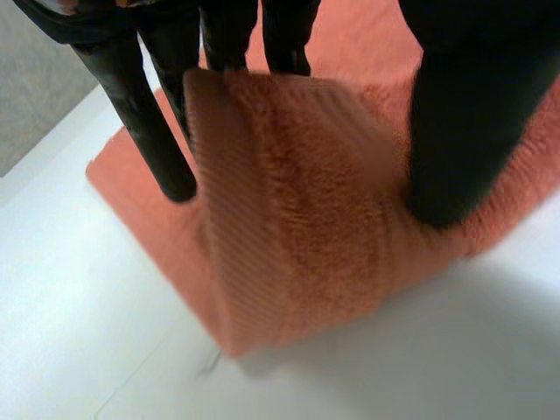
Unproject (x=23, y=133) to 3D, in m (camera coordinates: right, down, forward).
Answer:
(-0.404, -0.125, 0.533)

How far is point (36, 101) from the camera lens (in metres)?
0.528

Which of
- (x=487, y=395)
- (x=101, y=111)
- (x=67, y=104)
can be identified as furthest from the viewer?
(x=67, y=104)

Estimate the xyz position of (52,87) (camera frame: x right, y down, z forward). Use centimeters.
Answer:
(-35.8, -19.7, 53.2)

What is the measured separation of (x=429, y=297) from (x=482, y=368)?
25mm

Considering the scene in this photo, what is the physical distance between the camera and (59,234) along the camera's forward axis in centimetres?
27.7

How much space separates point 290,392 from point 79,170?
0.332m

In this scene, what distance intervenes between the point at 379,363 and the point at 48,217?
12.74 inches

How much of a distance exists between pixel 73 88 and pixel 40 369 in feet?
1.657

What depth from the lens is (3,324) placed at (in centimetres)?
23.5

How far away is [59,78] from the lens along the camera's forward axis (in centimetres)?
53.4

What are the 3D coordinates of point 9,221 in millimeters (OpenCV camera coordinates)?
(-300, 10, 376)

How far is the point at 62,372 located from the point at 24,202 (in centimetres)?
29.1

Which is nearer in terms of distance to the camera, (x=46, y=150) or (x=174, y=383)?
(x=174, y=383)

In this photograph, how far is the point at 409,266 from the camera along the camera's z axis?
4.28 inches

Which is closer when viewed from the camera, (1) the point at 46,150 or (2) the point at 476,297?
(2) the point at 476,297

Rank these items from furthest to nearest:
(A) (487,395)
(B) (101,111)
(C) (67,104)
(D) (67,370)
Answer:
(C) (67,104) > (B) (101,111) > (D) (67,370) > (A) (487,395)

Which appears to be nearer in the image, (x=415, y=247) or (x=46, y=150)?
(x=415, y=247)

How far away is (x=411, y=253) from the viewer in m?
0.109

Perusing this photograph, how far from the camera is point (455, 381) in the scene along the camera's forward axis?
97mm

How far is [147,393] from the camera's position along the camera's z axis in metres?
0.141

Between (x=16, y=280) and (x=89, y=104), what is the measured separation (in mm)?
332

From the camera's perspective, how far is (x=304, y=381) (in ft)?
0.374
